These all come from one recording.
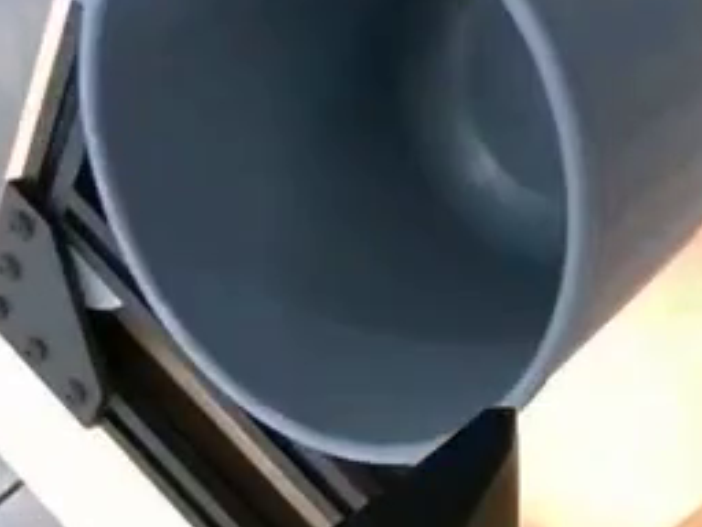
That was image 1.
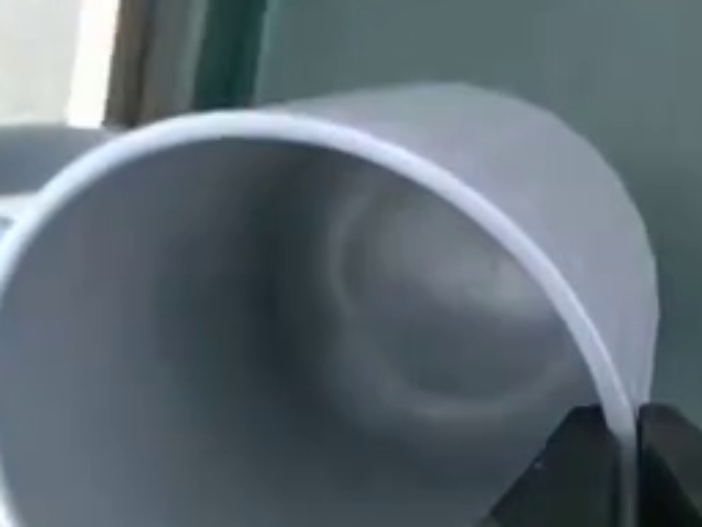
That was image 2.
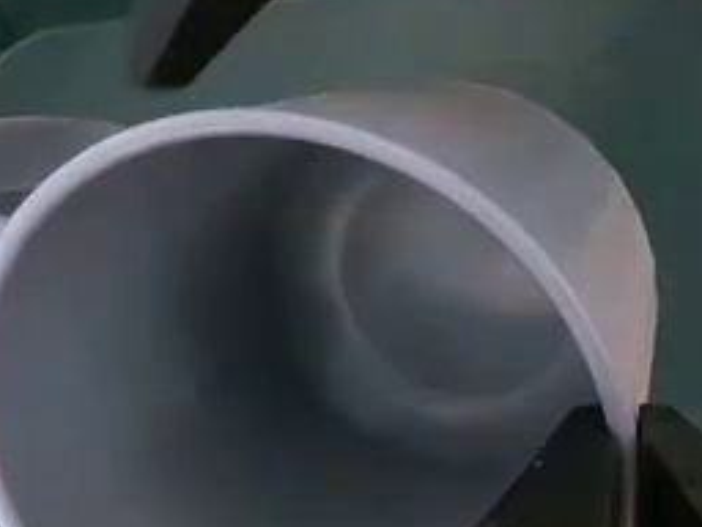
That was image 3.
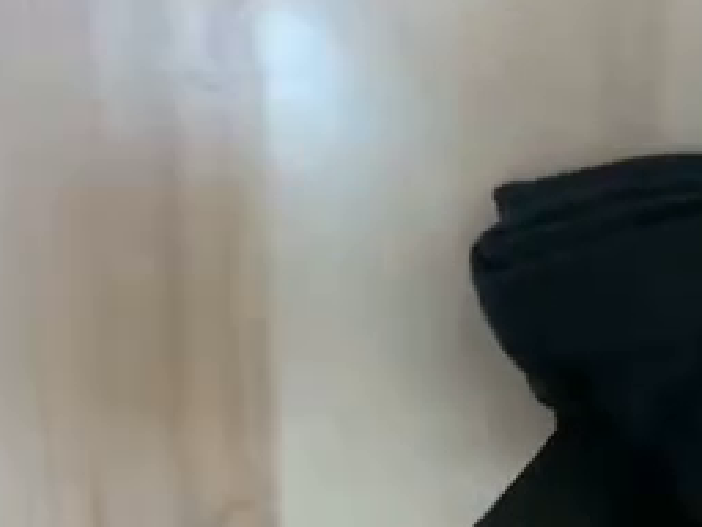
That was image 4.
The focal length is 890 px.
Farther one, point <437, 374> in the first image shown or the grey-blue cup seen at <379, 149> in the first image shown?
the grey-blue cup seen at <379, 149> in the first image shown
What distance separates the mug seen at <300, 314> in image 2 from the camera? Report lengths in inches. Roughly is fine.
7 inches
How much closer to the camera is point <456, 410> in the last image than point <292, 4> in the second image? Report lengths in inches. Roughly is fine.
7 inches
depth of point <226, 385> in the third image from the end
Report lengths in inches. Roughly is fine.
7 inches
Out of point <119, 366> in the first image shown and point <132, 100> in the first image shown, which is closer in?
point <132, 100> in the first image shown
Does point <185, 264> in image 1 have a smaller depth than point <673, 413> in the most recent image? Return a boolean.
false
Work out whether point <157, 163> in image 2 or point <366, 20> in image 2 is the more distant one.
point <366, 20> in image 2
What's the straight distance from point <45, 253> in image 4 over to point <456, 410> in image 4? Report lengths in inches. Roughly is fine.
2 inches
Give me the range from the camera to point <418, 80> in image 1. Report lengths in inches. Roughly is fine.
8 inches
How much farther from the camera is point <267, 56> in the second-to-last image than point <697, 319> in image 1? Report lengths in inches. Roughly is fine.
7 inches
